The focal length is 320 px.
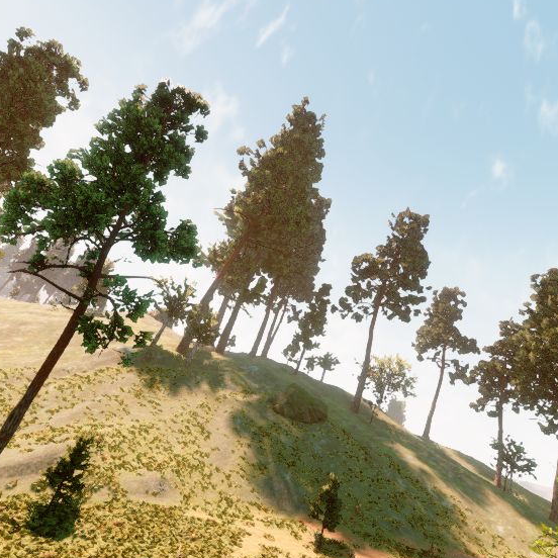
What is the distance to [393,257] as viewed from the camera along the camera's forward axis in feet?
199

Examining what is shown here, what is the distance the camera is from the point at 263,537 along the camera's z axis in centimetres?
1831

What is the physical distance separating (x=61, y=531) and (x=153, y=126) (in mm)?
18801

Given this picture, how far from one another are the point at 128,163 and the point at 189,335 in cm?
2786

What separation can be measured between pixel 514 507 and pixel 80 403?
138ft

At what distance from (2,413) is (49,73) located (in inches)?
1359

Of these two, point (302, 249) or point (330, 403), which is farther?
point (302, 249)

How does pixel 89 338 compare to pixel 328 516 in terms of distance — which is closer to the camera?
pixel 89 338

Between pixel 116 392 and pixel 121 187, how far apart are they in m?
21.2

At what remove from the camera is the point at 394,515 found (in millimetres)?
25605

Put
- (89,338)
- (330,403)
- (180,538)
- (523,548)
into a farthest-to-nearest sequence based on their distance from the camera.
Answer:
(330,403) → (523,548) → (180,538) → (89,338)

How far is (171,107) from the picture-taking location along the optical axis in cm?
1934

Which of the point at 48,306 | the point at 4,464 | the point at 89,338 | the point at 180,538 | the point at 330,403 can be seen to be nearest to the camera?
the point at 89,338

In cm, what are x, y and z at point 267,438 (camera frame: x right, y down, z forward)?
(-108, 1383, 2899)

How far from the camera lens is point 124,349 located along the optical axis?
37649mm

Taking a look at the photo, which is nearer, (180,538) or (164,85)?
(180,538)

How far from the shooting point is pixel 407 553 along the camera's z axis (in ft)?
70.8

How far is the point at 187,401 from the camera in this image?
31.2 meters

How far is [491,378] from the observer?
49714 millimetres

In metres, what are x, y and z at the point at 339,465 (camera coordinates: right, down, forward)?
(5.28, 16.51, 29.95)

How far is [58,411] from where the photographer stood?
26.0 m

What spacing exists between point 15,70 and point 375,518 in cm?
5058

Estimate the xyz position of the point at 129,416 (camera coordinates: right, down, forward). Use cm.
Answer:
(-1228, 1126, 2667)
